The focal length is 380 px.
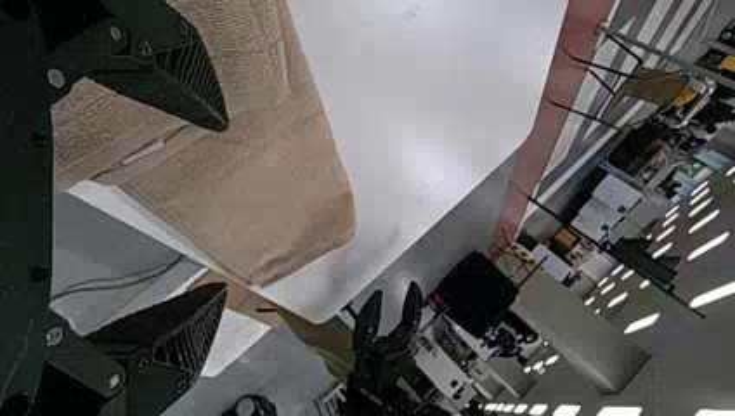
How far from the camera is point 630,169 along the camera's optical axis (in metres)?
7.408

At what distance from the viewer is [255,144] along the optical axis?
0.314 meters

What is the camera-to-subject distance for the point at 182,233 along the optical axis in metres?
0.327

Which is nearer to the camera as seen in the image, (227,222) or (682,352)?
(227,222)

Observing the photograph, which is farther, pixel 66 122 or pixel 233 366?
pixel 233 366

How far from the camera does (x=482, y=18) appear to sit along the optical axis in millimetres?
421

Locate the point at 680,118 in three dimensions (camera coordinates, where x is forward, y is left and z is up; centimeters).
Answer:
(656.2, -552.2, 155.1)

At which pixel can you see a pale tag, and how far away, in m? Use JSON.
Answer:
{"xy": [143, 153], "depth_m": 0.256}

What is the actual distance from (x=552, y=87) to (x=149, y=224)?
348.1 cm

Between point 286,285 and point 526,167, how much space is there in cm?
410.9

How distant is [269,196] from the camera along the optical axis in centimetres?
36.6

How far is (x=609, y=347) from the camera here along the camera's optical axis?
5.211 metres

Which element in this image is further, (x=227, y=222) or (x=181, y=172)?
(x=227, y=222)

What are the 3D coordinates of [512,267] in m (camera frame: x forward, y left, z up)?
(5.809, -2.239, -0.953)

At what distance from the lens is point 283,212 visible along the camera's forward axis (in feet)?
1.297

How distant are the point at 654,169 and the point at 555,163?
4.180 m

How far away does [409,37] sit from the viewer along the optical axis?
36.4 cm

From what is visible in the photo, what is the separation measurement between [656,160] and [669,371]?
4.660 meters
